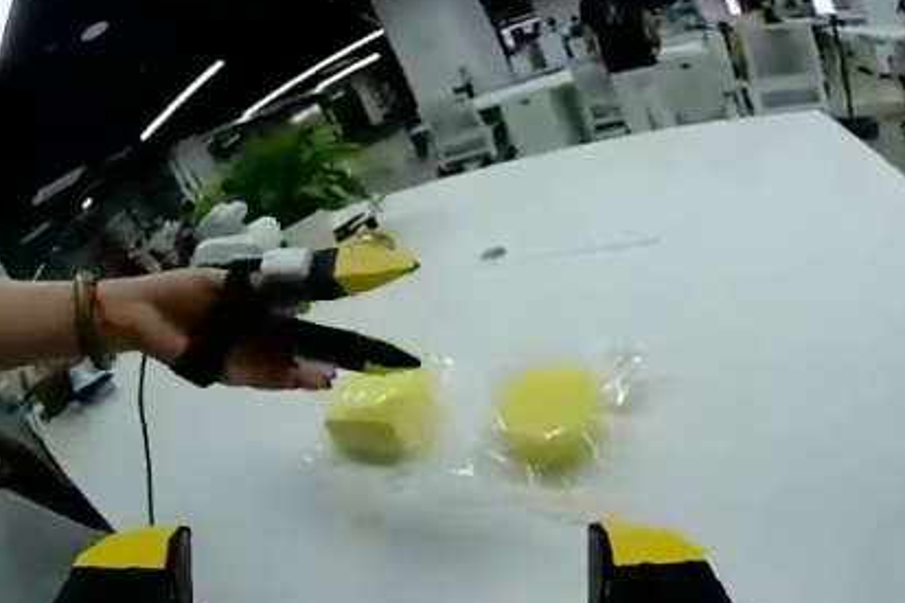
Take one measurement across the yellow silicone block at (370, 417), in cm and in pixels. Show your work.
Real size ≈ 10.2 cm
Endpoints: (327, 420), (436, 413)
Apparent size = √((436 - 327)² + (420 - 413)²) = 109 px
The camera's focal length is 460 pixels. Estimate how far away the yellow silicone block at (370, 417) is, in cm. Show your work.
Distance from the camera = focal length × real size / apparent size = 460 × 10.2 / 109 = 43.0 cm
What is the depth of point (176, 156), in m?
4.908
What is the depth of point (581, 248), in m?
0.582
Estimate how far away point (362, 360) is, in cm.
35.1
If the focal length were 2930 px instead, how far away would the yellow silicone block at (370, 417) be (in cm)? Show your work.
Distance from the camera = focal length × real size / apparent size = 2930 × 10.2 / 109 = 274.2 cm
